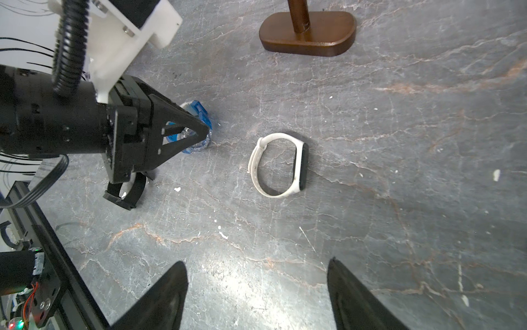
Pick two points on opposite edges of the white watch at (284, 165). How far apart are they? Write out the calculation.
True size ≈ 6.4 cm
Opposite edges: (248, 163), (306, 167)
Apparent size = sqrt((306 - 248)^2 + (167 - 163)^2) = 58 px
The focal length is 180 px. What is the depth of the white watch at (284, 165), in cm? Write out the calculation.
Depth = focal length * true size / apparent size = 180 * 6.4 / 58 = 19.9 cm
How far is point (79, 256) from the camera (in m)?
0.310
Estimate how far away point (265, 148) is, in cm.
22.3
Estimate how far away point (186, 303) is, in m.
0.212
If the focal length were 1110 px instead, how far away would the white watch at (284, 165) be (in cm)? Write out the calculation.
Depth = focal length * true size / apparent size = 1110 * 6.4 / 58 = 122.5 cm
